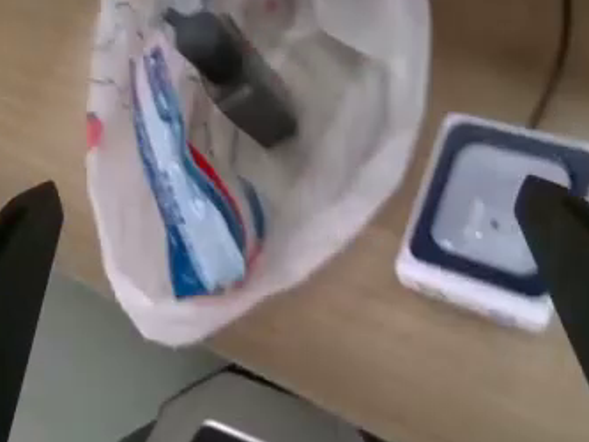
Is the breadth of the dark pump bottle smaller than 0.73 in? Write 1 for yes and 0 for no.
0

